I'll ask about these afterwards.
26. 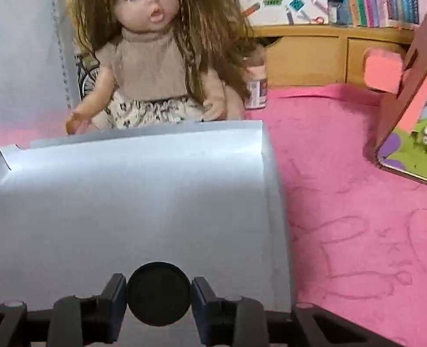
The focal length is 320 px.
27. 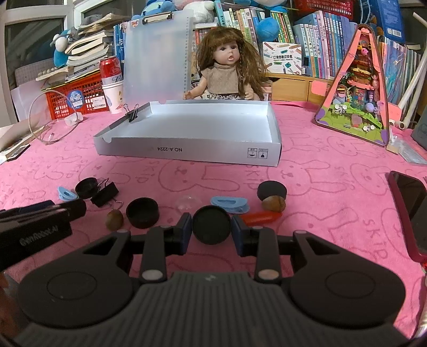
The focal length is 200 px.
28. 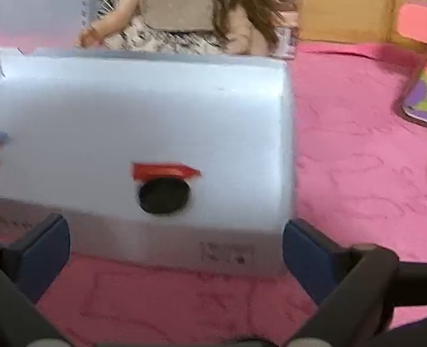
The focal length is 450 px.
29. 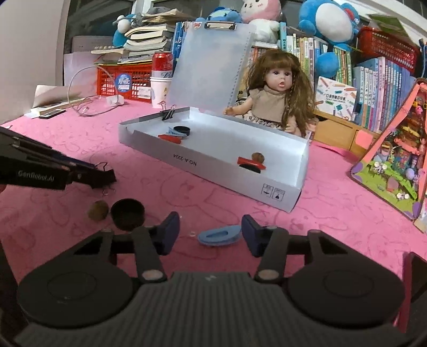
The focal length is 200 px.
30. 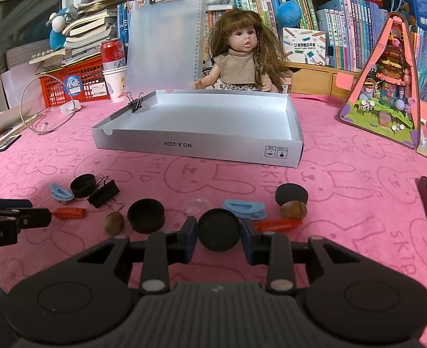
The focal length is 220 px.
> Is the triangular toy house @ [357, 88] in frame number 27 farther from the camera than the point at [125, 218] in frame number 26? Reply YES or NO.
YES
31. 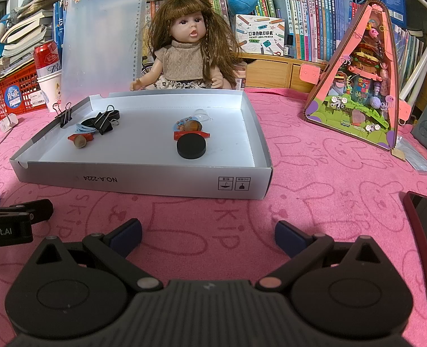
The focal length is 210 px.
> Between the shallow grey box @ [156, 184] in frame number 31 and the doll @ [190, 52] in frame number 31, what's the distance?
303 millimetres
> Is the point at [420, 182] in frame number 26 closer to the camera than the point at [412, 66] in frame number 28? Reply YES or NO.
YES
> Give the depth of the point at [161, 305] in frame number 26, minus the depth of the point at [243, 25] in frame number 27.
-379 millimetres
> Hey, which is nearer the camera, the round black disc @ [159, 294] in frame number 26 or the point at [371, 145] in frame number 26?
The round black disc @ [159, 294] in frame number 26
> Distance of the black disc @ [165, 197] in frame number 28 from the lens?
280 millimetres
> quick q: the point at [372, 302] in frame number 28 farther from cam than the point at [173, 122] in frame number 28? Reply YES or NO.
NO
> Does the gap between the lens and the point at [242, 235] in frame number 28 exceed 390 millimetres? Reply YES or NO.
NO
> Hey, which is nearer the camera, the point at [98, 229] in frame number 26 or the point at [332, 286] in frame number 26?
The point at [332, 286] in frame number 26
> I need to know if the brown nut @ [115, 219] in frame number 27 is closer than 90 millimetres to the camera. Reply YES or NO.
NO
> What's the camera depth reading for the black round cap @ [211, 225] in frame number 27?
130 millimetres
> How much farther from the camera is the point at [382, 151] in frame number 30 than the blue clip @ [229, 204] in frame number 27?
94 millimetres
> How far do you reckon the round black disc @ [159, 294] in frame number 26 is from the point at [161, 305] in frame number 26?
4 millimetres
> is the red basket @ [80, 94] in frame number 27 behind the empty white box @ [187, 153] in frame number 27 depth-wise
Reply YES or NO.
YES
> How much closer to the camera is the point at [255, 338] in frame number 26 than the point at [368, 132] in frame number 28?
289 millimetres
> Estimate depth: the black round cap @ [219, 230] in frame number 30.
132 millimetres
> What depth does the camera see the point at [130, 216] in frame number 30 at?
182 millimetres
